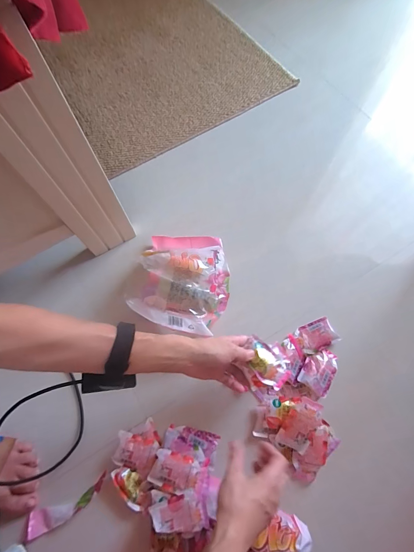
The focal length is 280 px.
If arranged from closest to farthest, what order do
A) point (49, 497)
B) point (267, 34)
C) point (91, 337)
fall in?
1. point (91, 337)
2. point (49, 497)
3. point (267, 34)

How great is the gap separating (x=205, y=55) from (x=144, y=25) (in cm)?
24.0

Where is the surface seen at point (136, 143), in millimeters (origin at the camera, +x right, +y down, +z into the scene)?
(-172, -322, 692)

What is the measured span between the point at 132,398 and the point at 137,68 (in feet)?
2.746

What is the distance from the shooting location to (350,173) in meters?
0.638

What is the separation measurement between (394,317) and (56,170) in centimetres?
62.6

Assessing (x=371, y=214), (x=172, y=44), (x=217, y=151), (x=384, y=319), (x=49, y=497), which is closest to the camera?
(x=49, y=497)

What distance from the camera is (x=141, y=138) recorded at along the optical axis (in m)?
0.698

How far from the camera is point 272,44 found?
1.058 m

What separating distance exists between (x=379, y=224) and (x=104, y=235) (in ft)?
1.879

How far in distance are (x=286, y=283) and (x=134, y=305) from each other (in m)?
0.303

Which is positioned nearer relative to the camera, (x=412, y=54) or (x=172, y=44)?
(x=172, y=44)

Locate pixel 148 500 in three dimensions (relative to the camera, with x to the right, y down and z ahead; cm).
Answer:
(-9.2, 35.0, 44.4)

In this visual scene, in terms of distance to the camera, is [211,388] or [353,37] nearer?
[211,388]

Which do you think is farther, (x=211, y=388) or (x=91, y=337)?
(x=211, y=388)

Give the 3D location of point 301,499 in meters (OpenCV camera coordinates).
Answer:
(0.146, 0.345, 0.439)

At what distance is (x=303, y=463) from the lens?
0.446m

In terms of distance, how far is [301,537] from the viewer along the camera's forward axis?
37.2 cm

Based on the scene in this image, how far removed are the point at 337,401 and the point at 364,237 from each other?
0.333 meters

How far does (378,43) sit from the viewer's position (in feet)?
3.062

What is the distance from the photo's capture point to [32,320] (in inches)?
11.82

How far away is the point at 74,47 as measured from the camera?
802 mm

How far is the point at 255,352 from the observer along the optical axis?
44.7 centimetres
